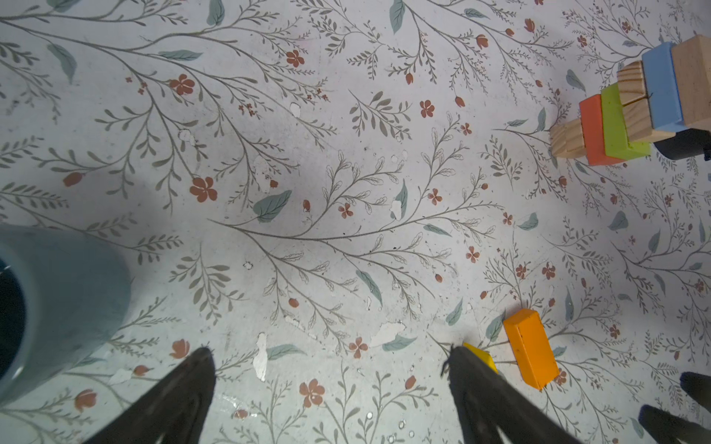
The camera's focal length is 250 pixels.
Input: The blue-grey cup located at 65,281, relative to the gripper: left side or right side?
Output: left
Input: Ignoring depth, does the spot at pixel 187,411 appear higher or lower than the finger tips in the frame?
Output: lower
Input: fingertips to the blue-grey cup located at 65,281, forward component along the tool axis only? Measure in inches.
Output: 1.2
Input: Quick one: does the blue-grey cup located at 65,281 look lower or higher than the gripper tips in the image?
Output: higher
